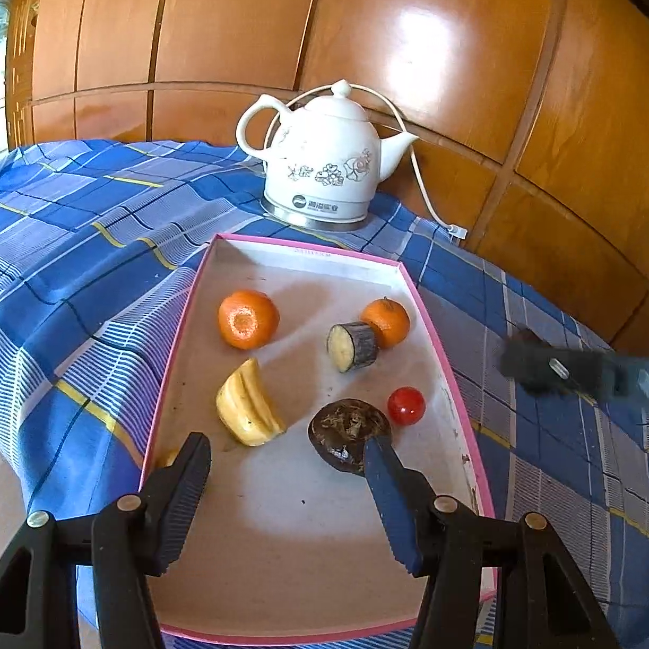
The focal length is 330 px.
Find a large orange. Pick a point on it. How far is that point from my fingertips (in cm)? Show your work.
Where the fingertips would meet: pixel (285, 438), depth ≈ 13.1 cm
Large orange: pixel (248, 317), depth ≈ 21.2 cm
Ahead = object depth − fingertip depth = 21.2 − 13.1 = 8.1 cm
Right of the fingertips ≈ -2.4 cm
Down from the fingertips ≈ -5.8 cm
Distance = √(ahead² + right² + down²) = √(8.1² + (-2.4)² + (-5.8)²) = 10.2 cm
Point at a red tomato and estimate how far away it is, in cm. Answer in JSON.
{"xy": [407, 405], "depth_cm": 19.7}
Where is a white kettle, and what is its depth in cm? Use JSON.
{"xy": [328, 158], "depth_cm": 32.7}
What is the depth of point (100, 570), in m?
0.05
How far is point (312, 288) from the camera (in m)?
0.30
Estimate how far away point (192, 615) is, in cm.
11.5
